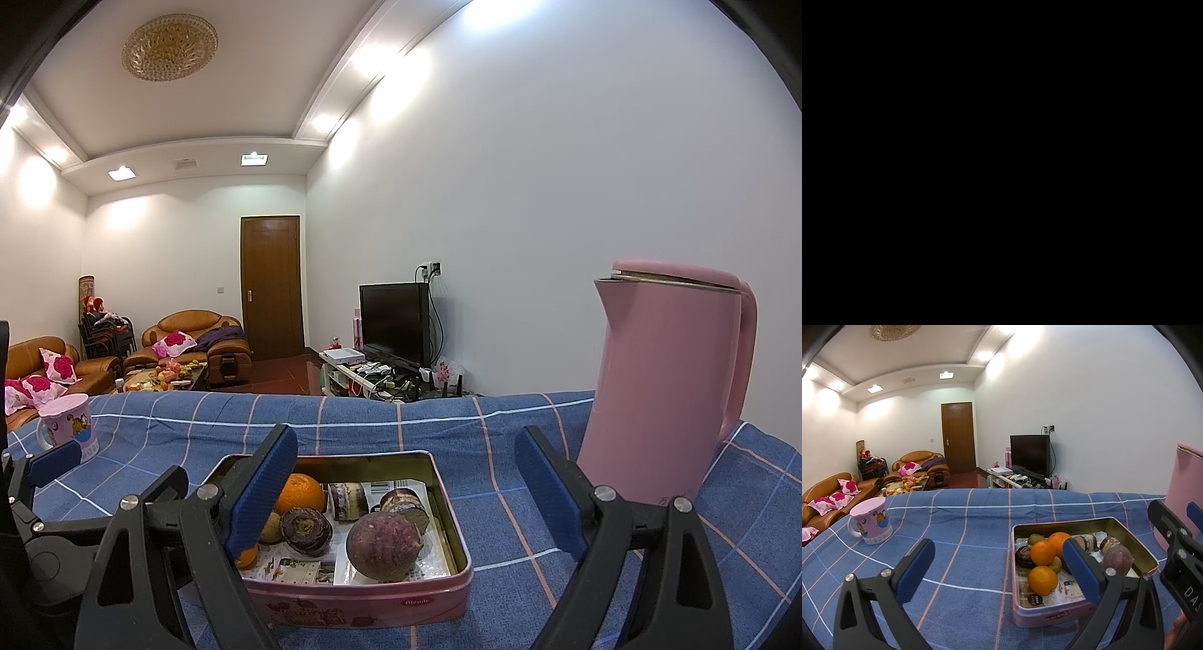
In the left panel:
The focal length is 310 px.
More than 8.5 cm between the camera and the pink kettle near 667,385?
Yes
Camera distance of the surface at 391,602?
12.1 cm
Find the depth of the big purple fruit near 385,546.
15.9 cm
